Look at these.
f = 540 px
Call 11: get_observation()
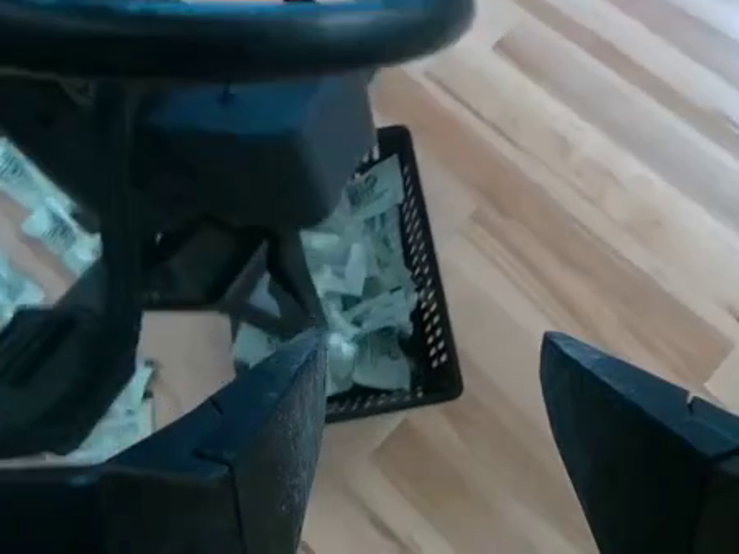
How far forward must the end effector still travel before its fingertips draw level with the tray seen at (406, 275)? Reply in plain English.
About 0.185 meters along the axis.

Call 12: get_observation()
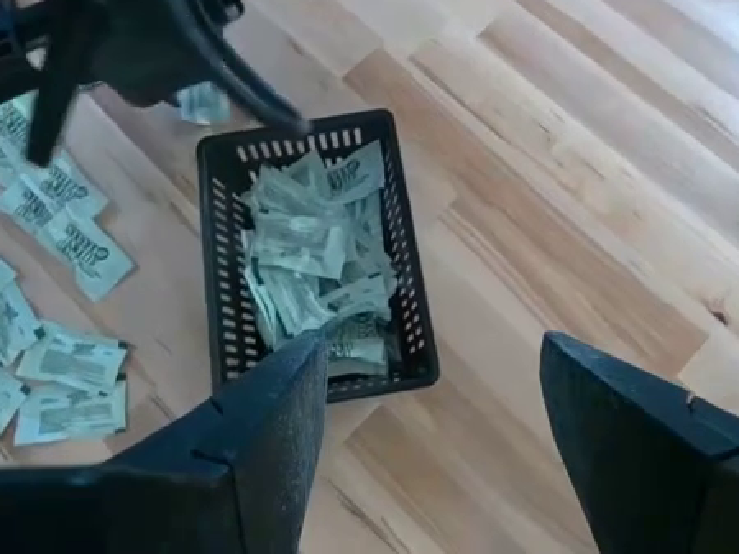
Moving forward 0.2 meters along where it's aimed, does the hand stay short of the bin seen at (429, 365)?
nope

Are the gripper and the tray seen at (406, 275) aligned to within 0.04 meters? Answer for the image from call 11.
nope

